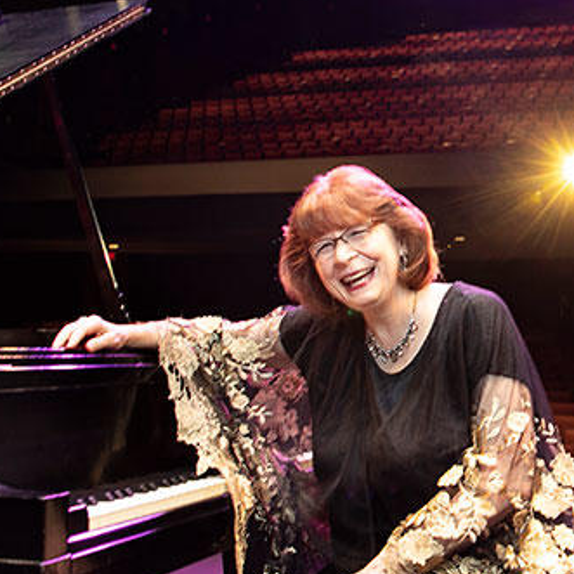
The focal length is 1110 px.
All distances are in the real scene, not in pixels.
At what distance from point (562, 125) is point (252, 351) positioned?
37.3 feet

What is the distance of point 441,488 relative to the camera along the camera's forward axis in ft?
5.51

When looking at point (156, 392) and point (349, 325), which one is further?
point (156, 392)

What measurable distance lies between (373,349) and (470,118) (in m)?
12.6

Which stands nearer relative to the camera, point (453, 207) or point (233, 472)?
point (233, 472)

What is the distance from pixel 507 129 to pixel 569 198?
1.11 m

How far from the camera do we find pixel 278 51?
18528 mm

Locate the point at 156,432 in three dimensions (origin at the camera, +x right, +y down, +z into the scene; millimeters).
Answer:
(-261, 291, 2231)

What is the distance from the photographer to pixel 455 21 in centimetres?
2001

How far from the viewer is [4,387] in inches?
68.0

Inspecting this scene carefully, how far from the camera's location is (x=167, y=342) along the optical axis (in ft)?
6.74

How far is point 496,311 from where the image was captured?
1737mm

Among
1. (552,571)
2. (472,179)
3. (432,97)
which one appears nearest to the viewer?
(552,571)

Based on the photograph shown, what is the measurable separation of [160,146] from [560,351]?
18.7 feet

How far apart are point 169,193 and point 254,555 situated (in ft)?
36.7

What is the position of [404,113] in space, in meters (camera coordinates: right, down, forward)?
(1.57, -2.31, 14.74)

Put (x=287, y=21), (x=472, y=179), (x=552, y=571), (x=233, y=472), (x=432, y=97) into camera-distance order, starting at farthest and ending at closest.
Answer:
1. (x=287, y=21)
2. (x=432, y=97)
3. (x=472, y=179)
4. (x=233, y=472)
5. (x=552, y=571)

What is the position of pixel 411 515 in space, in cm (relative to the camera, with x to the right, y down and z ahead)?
(18, 34, 167)

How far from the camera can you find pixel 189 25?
15737mm

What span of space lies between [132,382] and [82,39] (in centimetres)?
83

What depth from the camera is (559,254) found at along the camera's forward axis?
13904mm

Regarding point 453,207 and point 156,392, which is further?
point 453,207

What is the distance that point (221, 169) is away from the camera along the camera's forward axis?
1289 centimetres
